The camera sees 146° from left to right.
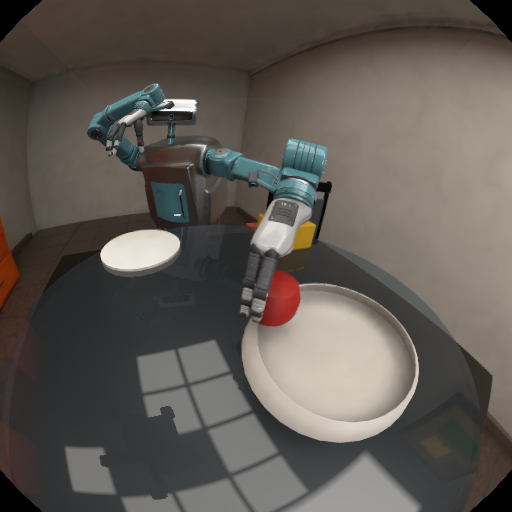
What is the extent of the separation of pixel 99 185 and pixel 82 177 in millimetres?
349

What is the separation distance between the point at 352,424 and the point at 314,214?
108.7cm

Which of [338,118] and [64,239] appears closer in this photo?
[338,118]

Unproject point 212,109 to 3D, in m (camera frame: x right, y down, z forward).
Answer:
(-0.721, -2.428, 2.662)

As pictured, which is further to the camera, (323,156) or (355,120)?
(355,120)

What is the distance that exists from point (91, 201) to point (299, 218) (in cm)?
357.2

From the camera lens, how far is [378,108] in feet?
3.608

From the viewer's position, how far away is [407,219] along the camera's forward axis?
115.6 centimetres

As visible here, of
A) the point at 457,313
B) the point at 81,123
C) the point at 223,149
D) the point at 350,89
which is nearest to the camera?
the point at 223,149

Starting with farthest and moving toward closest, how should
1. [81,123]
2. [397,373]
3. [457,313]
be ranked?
[81,123], [457,313], [397,373]

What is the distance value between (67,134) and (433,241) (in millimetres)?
4496

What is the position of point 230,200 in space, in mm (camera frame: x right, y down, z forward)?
(-483, -1052, 3691)

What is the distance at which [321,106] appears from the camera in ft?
5.227

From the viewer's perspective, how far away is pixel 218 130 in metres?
2.908

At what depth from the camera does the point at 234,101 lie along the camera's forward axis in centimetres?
273.5

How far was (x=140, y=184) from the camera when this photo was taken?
108.05 inches

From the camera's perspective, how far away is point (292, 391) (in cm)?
24.5

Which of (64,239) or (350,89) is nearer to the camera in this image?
(350,89)

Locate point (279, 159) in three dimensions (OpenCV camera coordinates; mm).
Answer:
(302, -1242, 2372)

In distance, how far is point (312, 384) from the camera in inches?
10.11

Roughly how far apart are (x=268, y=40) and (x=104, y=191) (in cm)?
319.1

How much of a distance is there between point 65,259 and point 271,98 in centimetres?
299.3

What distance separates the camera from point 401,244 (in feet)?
4.036
